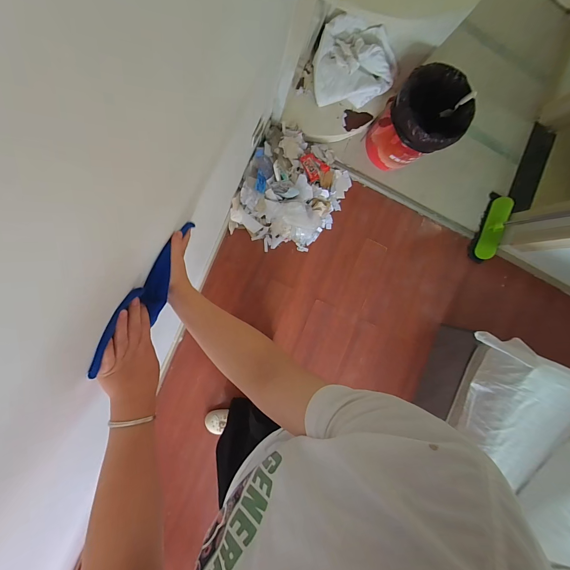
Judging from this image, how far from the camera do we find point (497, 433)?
3.736ft

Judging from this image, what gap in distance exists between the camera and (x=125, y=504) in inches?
13.28

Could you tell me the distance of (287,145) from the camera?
122.1 centimetres

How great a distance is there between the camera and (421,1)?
3.377 feet

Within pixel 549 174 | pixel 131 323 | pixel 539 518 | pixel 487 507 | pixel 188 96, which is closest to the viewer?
pixel 487 507

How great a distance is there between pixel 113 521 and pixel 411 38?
1653mm

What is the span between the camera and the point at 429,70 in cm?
111.0

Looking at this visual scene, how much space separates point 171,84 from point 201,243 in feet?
2.595

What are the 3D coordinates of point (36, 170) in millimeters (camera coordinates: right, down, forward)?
(-348, -160, 393)

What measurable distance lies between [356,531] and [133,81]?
23.84 inches

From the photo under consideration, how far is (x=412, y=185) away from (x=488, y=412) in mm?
1126

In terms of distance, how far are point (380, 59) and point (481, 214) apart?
99.9 centimetres

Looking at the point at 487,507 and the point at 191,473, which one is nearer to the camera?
the point at 487,507

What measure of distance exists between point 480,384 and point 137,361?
1.395 meters

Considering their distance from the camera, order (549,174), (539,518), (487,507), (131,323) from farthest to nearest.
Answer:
(549,174), (539,518), (131,323), (487,507)

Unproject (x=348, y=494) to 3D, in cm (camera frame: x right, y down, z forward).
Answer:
(5.0, 16.4, 22.0)

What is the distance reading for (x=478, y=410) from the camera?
3.930 ft

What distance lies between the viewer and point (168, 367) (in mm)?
1304

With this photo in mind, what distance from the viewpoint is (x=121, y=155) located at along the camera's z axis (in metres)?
0.461

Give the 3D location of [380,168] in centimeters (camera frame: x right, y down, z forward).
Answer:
(50.1, -60.7, 147.1)

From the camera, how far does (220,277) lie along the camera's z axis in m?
1.319

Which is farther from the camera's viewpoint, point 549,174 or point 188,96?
point 549,174
